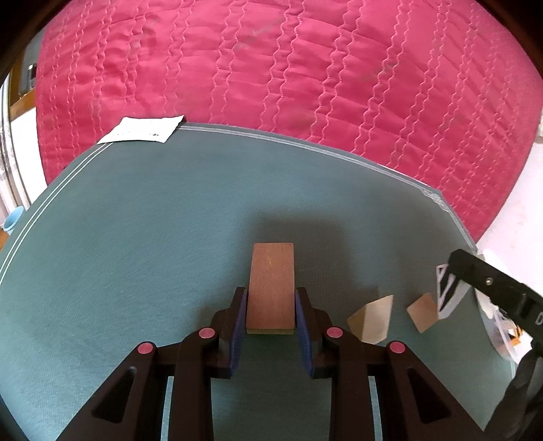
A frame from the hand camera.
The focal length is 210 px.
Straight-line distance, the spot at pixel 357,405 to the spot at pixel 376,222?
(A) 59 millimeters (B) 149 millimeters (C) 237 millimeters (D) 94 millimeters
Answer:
(C)
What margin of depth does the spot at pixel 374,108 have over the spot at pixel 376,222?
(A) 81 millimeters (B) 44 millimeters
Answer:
(A)
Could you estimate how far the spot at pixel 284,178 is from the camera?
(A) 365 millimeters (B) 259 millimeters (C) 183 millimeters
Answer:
(B)
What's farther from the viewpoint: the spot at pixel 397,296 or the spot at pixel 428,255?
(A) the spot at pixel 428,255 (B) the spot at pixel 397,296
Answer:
(A)
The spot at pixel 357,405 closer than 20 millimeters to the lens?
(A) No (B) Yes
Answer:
(A)
